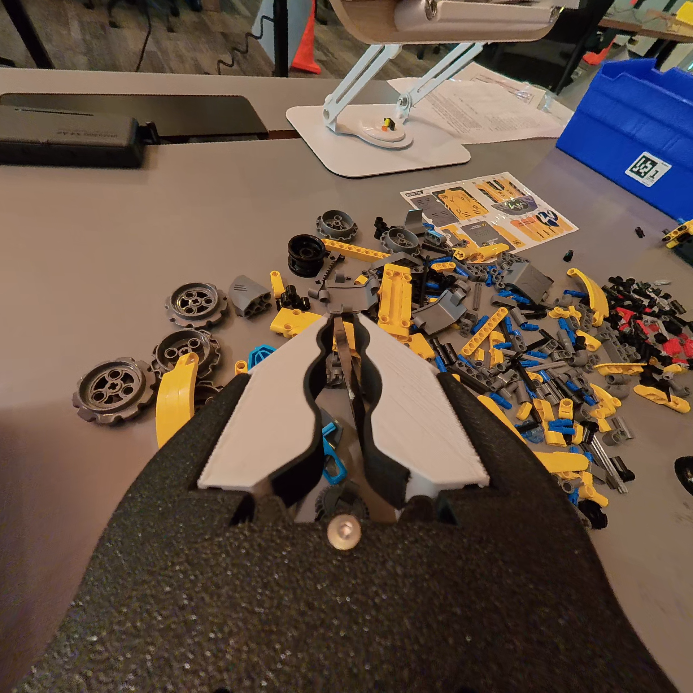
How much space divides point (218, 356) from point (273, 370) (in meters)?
0.11

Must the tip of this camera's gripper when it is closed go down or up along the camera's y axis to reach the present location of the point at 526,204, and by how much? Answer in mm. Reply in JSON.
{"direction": "up", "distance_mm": 166}

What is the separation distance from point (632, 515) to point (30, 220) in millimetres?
479

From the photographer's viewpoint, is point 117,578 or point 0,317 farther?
point 0,317

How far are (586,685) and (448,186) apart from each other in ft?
1.37

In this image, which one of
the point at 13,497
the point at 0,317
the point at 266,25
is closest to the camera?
the point at 13,497

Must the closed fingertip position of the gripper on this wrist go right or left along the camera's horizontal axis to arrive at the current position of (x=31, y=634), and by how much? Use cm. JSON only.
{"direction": "left", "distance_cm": 12.9}

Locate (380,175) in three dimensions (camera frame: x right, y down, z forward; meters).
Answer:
(0.041, -0.206, 0.350)

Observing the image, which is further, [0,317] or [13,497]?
[0,317]

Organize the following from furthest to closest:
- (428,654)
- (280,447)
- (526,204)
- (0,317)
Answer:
(526,204)
(0,317)
(280,447)
(428,654)

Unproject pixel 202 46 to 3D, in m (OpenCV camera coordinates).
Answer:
(-1.131, -2.363, 2.287)

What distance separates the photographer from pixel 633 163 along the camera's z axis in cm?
42.3

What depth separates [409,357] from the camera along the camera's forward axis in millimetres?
103

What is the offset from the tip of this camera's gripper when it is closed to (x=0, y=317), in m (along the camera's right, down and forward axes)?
(-0.219, -0.004, 0.032)

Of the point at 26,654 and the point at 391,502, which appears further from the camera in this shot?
the point at 26,654

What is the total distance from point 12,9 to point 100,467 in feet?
6.41

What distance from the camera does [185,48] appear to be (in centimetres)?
222.0

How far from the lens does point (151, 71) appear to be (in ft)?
6.39

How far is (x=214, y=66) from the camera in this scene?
214.2cm

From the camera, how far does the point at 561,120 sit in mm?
549

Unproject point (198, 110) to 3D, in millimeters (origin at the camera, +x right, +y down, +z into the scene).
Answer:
(-180, -287, 355)

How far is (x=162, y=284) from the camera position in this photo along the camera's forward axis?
21.7cm

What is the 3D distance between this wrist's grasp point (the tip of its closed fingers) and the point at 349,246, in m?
0.14

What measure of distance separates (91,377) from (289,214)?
209mm

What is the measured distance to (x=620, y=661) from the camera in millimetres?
41

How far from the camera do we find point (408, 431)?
0.08 metres

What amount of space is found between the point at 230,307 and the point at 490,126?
536mm
